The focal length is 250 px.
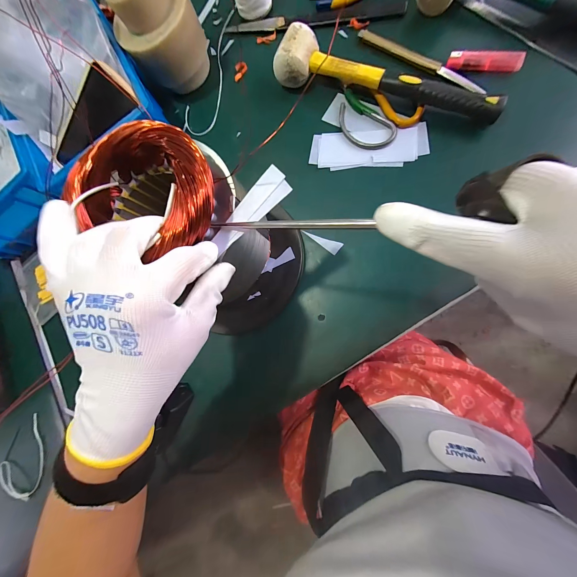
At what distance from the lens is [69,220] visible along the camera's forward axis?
0.17m

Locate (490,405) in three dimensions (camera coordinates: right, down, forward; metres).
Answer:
(0.294, 0.171, 0.366)

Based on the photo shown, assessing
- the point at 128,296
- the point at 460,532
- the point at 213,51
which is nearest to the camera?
the point at 128,296

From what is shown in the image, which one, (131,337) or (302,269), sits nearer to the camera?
(131,337)

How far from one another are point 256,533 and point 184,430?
1099mm

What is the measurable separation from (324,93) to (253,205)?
0.27m

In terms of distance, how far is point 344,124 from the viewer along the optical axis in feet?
1.10

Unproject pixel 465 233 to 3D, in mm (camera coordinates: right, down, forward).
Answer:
(75, -23, 107)

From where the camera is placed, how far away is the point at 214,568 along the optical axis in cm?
111.4

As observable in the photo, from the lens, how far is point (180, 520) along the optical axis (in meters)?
1.12

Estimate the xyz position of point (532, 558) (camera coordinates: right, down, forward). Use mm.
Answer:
(149, 165, 154)

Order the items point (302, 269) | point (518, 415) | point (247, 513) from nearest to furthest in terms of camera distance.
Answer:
point (302, 269), point (518, 415), point (247, 513)

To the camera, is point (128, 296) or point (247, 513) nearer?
point (128, 296)

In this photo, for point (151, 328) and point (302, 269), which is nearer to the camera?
point (151, 328)

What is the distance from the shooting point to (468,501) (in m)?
0.20

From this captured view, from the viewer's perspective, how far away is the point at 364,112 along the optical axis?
330 millimetres

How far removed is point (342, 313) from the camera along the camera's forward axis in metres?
0.32

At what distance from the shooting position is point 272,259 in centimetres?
32.7

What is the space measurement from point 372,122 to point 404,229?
0.27m

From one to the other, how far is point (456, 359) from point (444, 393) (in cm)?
6.3

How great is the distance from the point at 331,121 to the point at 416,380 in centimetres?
40.4

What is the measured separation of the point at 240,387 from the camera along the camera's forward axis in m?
0.34

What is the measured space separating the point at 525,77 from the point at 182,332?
0.47 metres
